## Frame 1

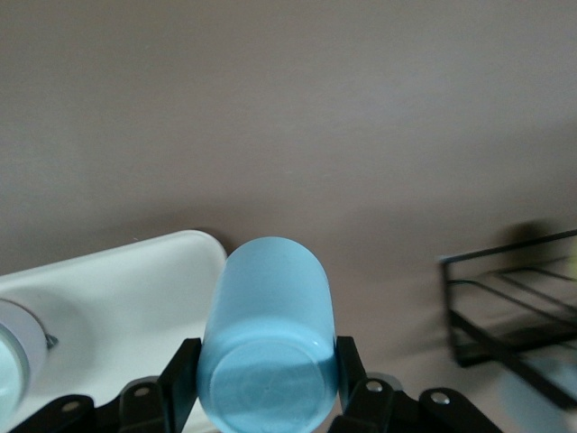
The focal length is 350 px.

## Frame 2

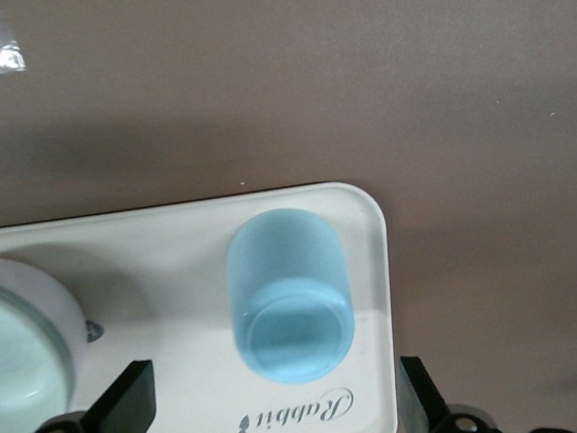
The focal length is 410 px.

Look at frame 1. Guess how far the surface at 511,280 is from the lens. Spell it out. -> forty centimetres
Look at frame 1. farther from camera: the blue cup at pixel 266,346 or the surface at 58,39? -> the surface at 58,39
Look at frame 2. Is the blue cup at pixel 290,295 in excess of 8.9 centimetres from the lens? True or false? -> true
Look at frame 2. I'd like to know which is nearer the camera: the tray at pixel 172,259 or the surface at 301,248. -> the surface at 301,248
